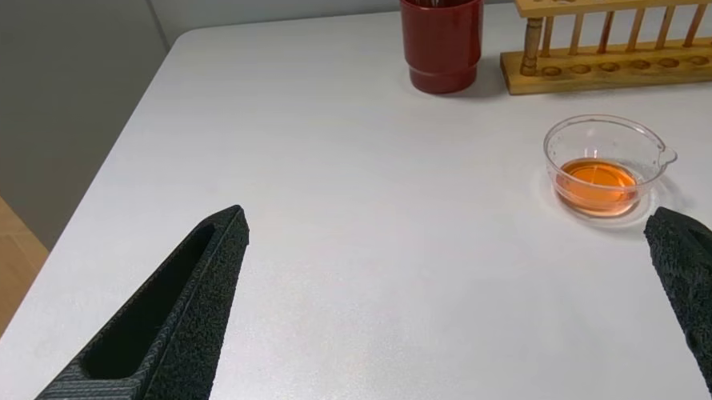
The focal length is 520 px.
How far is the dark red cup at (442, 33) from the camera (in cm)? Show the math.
Physical span ≈ 7.3 cm
Edge pixels: (403, 38), (481, 30)
Apparent span = √((481 − 403)² + (38 − 30)²) = 78 px
Distance = focal length × physical span ÷ apparent span = 520 × 7.3 ÷ 78 = 48.7 cm
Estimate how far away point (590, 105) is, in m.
0.482
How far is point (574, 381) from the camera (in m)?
0.297
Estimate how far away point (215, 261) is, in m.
0.103
